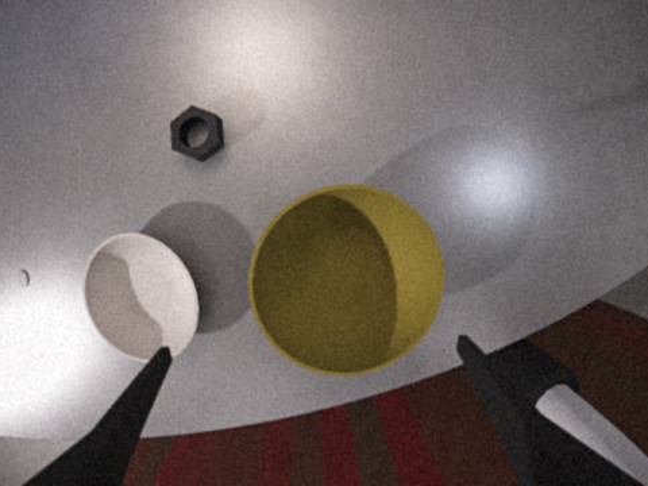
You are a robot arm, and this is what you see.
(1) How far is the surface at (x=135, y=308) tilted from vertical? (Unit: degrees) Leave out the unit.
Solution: 89
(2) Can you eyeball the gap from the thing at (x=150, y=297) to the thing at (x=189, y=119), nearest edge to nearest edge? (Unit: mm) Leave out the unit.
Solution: 68
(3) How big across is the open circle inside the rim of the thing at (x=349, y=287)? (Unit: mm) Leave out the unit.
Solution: 123
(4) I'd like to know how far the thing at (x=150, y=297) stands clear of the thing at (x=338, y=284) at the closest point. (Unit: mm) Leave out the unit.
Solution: 54
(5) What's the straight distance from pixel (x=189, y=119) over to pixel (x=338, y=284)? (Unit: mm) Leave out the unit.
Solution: 177
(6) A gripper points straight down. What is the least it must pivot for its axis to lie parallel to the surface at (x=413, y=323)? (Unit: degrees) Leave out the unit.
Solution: 13
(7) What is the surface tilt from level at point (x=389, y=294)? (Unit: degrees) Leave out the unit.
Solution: 51
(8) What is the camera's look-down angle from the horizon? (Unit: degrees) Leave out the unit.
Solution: 82
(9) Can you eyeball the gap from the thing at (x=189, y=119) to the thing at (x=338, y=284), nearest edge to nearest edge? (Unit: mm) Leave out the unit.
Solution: 79
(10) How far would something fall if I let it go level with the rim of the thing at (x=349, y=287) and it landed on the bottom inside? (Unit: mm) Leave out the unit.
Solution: 57
